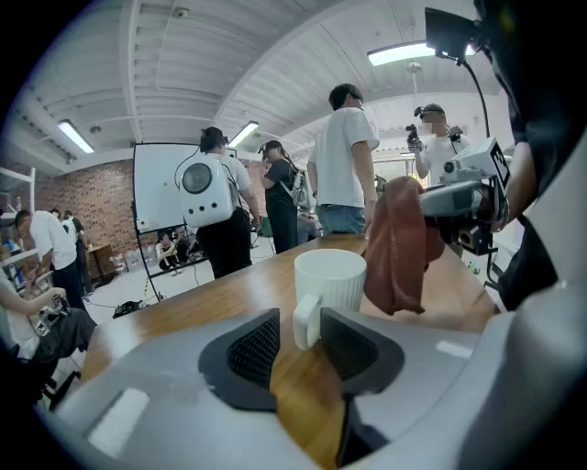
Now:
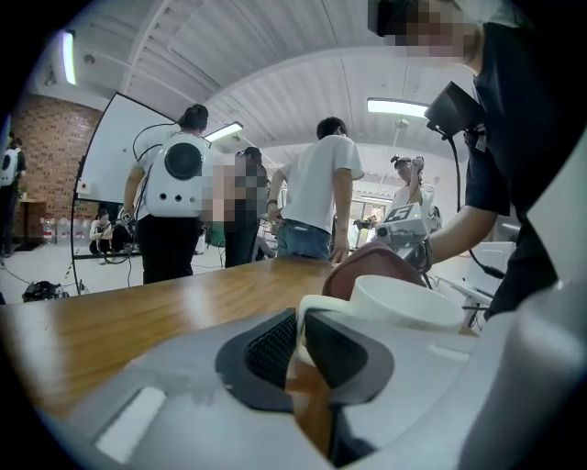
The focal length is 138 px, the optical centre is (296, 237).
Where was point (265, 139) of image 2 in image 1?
[284, 125]
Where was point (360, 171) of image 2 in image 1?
[375, 139]
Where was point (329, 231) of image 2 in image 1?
[359, 206]
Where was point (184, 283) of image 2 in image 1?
[247, 270]
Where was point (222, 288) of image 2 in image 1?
[271, 269]
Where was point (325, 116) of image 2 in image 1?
[333, 85]
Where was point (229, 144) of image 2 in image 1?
[253, 142]
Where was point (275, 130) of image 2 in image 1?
[290, 115]
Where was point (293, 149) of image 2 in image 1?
[314, 126]
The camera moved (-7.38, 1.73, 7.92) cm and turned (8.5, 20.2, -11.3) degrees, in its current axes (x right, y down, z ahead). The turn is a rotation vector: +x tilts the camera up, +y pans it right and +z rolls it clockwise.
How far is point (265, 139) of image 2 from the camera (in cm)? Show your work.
Same point in image 1: (284, 125)
Lens distortion: too large to triangulate
Depth by eye ≈ 261.4 cm
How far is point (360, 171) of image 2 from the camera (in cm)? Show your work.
Same point in image 1: (375, 139)
Lens distortion: too large to triangulate
Depth by eye ≈ 59.8 cm
